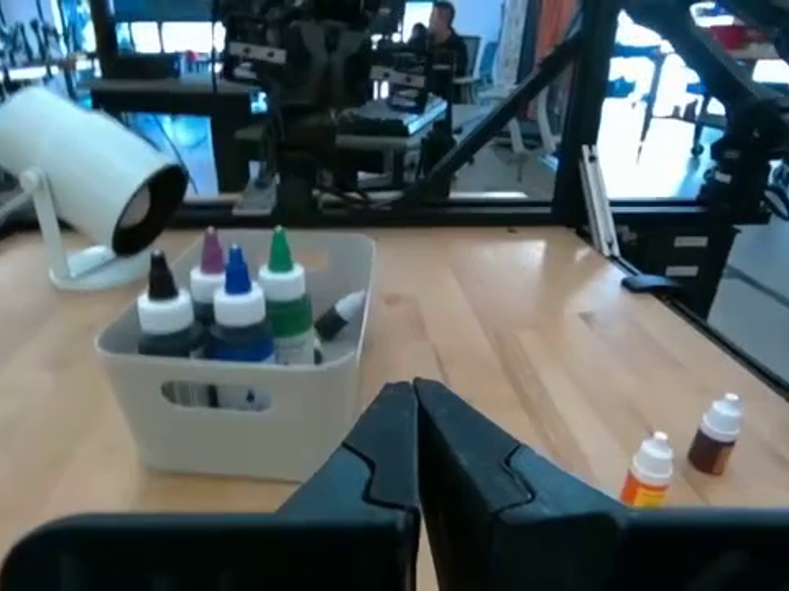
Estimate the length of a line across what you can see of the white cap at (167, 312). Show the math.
Real size ~ 2.8 cm
Endpoints: (139, 315), (191, 310)
Size in the image = sqrt((191 - 139)**2 + (315 - 310)**2) = 52 px
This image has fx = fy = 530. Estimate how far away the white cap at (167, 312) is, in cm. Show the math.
Depth = focal length * real size / size in the image = 530 * 2.8 / 52 = 28.5 cm
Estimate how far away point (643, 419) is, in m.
0.356
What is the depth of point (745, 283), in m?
2.497
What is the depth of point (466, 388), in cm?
38.9
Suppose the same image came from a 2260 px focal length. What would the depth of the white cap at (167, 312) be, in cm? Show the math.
Depth = focal length * real size / size in the image = 2260 * 2.8 / 52 = 121.7 cm
